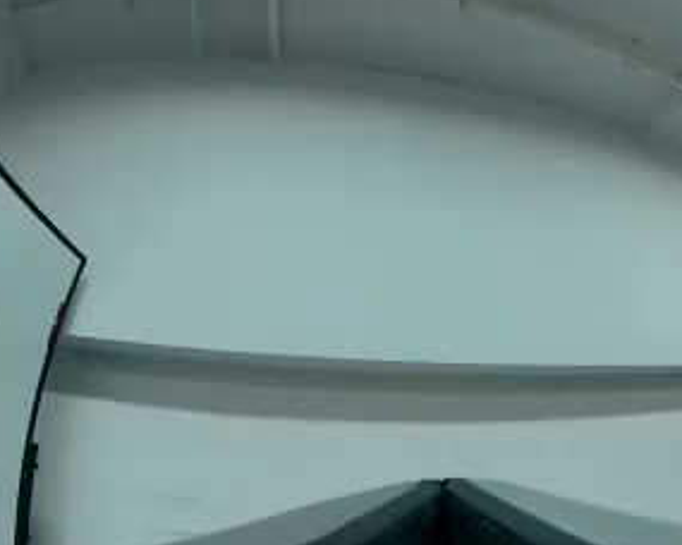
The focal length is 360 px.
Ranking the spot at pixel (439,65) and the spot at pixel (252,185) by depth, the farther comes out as the spot at pixel (439,65).
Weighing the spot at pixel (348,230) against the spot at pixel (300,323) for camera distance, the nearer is the spot at pixel (300,323).
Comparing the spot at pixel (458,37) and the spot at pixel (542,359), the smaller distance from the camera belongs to the spot at pixel (542,359).
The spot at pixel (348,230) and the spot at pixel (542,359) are 0.8 metres apart.
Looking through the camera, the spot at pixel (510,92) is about 1.7 metres away.
